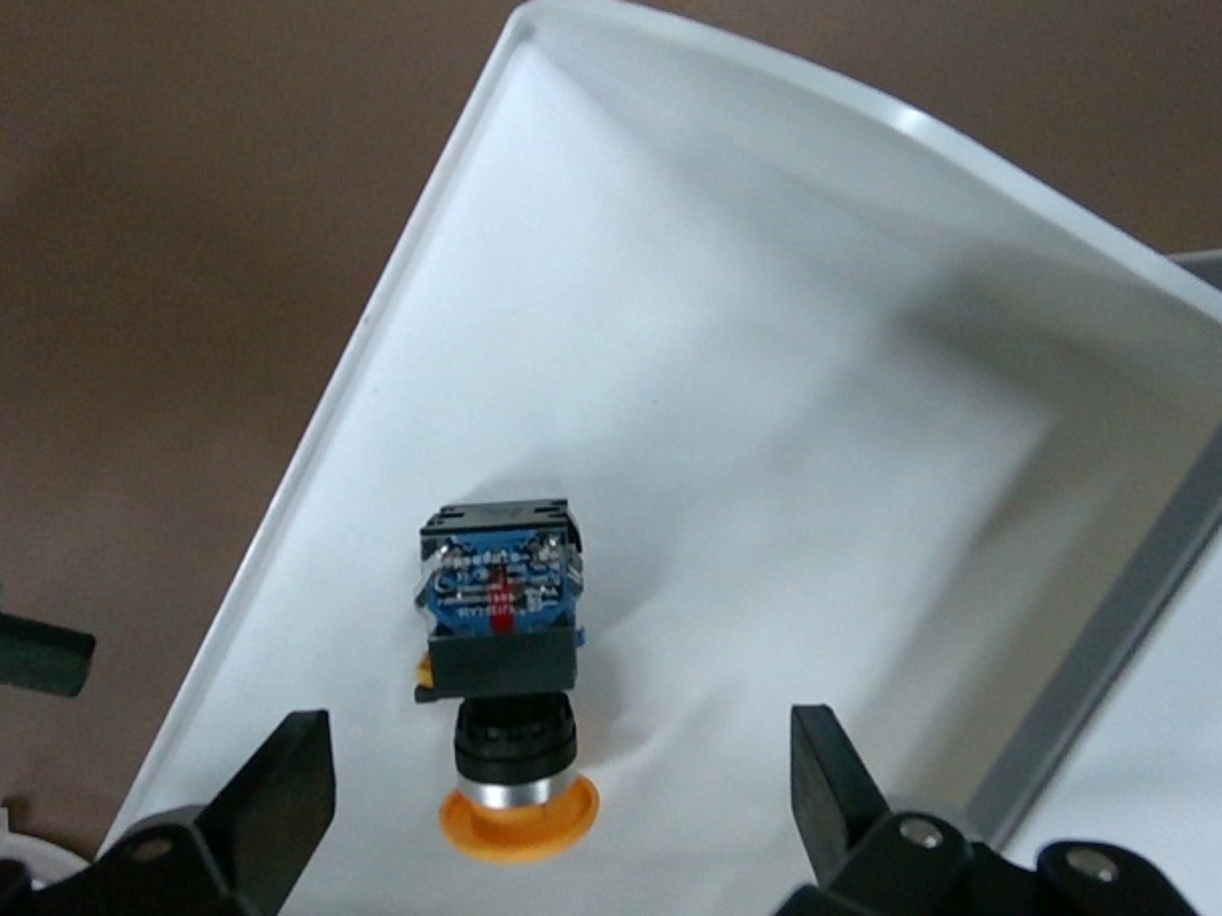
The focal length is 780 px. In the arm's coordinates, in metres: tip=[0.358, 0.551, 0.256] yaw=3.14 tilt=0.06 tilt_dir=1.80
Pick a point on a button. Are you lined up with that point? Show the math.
Button: at (500, 645)
Where the gripper would land: (563, 692)
Offset right in the image ~ -0.014 m
Offset up in the image ~ 0.012 m
Image right, in the arm's axes = (cos(yaw), sin(yaw)) = (cos(3.14), sin(3.14)) = (-1.000, 0.002)
Image up, in the arm's axes = (-sin(yaw), cos(yaw)) = (-0.002, -1.000)
Move = offset right * image right + offset up * image up = -0.014 * (-1.000, 0.002) + 0.012 * (-0.002, -1.000) = (0.014, -0.012) m
Goal = tip + move = (0.358, 0.551) + (0.014, -0.012) = (0.372, 0.539) m
Length of the move = sqrt(0.014**2 + (-0.012)**2) = 0.018 m
Lined up (within 0.02 m)? 0.018 < 0.02, so yes
